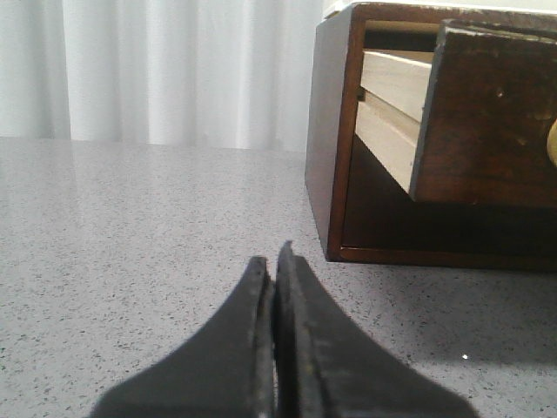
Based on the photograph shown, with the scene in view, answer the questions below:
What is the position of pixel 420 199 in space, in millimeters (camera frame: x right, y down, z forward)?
(67, 5, 202)

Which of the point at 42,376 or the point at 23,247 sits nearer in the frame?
the point at 42,376

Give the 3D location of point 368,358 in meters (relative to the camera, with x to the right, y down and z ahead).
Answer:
(0.015, 0.027, 0.070)

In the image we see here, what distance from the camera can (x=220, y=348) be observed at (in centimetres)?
7.3

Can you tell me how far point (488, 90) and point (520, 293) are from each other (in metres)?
0.225

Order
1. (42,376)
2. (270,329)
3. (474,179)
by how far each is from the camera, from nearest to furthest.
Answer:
1. (270,329)
2. (474,179)
3. (42,376)

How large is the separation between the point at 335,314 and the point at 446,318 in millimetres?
249

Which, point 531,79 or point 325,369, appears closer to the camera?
point 325,369

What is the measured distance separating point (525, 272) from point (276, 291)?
33.7cm

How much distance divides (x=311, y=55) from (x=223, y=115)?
19.0cm

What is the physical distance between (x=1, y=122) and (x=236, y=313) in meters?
0.865

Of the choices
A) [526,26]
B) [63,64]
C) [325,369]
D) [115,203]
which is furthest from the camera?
[63,64]

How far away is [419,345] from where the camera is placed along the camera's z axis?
0.273 meters

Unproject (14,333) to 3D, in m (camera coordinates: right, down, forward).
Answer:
(-0.164, 0.089, 0.267)

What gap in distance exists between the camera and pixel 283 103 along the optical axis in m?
0.778

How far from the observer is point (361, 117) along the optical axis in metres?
0.323

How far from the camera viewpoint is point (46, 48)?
2.432ft

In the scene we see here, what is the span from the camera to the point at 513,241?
371 mm

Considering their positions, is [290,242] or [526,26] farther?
[290,242]

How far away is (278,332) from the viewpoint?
10.6 cm

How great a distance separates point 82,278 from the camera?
13.10 inches

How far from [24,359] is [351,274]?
23.4 centimetres

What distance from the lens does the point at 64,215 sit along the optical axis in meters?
0.451
